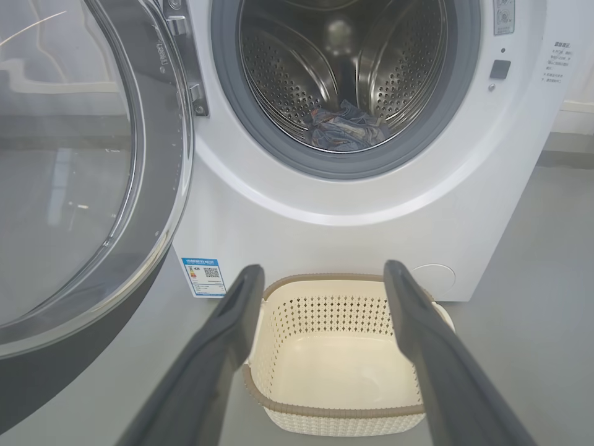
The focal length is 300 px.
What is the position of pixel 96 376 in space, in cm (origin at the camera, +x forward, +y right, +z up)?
(51.5, -32.2, -24.8)

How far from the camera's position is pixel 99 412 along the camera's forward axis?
0.470 meters

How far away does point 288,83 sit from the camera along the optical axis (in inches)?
25.69

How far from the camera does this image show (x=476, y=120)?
372 millimetres

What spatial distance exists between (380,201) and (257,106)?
0.745 ft

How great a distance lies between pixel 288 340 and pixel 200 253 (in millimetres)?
212

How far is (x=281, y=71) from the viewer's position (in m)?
0.640

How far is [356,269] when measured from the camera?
1.736 ft

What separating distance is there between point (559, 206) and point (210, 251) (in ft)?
3.366

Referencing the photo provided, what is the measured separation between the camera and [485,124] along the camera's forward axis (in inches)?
14.67

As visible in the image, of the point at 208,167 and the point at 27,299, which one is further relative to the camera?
the point at 208,167

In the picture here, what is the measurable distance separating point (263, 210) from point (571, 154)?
1.270 m

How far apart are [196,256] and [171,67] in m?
0.357

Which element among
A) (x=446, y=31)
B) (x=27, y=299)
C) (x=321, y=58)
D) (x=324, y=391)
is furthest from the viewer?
(x=321, y=58)

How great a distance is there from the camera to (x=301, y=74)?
656 millimetres

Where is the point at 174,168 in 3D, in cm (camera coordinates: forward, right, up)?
(27.1, -10.5, 4.7)

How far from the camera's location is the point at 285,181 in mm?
454

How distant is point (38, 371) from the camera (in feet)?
0.796

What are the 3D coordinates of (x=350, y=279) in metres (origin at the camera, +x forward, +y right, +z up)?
(0.488, 0.087, -0.091)

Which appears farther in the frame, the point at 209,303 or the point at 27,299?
the point at 209,303

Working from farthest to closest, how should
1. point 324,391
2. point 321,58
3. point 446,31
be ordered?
point 321,58 > point 324,391 > point 446,31

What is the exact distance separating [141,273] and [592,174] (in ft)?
4.858

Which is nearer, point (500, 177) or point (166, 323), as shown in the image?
point (500, 177)
